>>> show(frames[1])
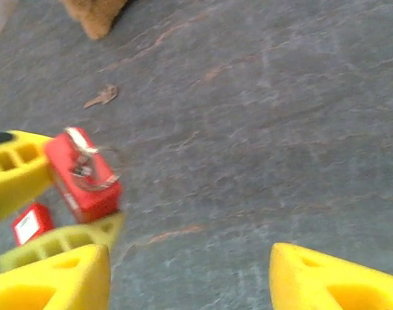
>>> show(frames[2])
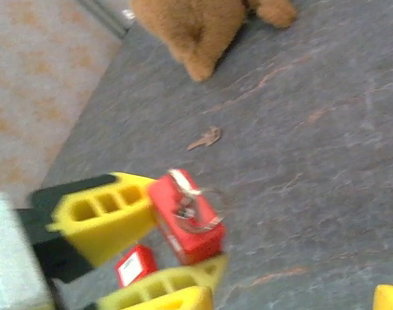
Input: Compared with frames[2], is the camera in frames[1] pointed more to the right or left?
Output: Right
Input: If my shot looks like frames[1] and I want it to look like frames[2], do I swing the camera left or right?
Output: Left
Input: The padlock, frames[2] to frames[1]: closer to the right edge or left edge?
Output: Left edge
